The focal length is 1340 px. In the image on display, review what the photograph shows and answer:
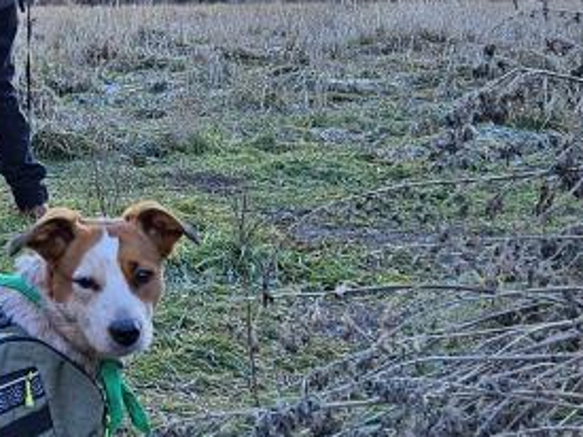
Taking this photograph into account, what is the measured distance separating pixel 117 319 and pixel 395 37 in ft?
46.2

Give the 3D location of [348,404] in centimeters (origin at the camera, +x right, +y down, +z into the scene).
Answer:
(11, 42, 316)

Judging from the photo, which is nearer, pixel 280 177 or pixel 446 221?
pixel 446 221

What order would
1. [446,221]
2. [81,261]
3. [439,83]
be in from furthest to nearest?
[439,83], [446,221], [81,261]

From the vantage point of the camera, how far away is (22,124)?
651 cm

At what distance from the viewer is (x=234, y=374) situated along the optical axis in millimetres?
4732

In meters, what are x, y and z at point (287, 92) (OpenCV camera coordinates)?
(-0.07, -1.09, 11.80)

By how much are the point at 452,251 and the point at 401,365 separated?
49 cm

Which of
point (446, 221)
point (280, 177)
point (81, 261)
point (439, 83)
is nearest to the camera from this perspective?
point (81, 261)

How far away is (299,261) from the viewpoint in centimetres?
614

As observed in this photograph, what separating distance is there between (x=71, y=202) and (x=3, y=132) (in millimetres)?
1041

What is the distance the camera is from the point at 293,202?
7690mm

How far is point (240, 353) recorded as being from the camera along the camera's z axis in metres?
4.97

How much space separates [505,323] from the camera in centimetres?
403

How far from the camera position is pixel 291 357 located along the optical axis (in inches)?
192

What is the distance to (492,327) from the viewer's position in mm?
3885

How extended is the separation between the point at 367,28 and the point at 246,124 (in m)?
7.57

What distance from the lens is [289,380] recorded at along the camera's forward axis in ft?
14.7

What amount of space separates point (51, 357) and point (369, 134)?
24.1 ft

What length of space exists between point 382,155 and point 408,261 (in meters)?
2.80

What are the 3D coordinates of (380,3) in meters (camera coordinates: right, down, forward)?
(1.48, -3.87, 24.70)
